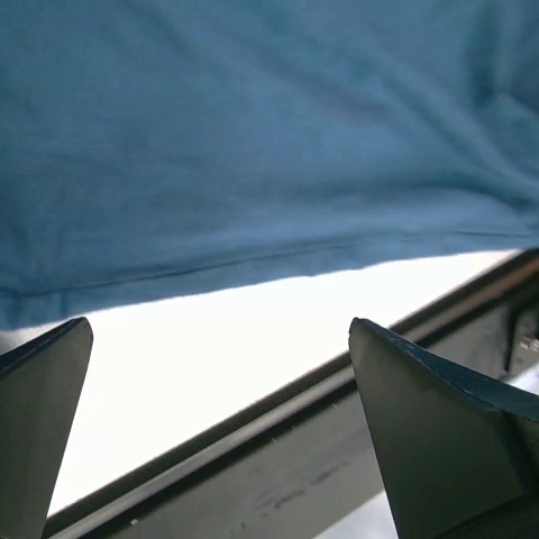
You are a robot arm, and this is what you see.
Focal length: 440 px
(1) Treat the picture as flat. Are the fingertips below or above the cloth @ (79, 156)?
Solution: Below
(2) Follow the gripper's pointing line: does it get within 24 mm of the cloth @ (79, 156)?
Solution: No
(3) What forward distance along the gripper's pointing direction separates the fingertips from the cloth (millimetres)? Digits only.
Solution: 52
